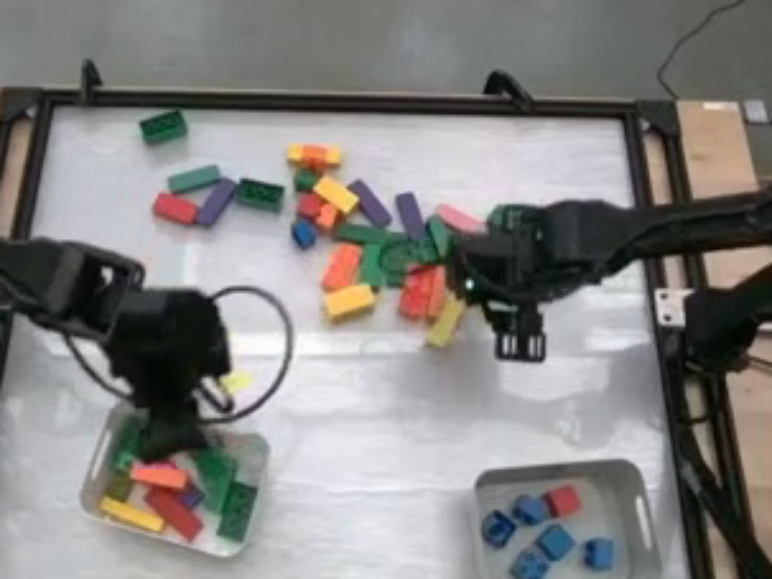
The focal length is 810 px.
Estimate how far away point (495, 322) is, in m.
0.945
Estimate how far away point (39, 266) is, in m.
0.702
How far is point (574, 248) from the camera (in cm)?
74.7
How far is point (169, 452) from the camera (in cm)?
75.4
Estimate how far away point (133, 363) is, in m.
0.775
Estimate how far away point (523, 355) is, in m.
0.907
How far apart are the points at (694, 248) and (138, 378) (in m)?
0.529
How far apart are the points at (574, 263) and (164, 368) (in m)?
0.404
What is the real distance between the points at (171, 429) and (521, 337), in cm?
40.2
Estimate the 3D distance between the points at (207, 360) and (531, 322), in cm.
37.7
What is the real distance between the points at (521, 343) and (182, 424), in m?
0.390
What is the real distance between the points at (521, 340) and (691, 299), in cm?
21.3
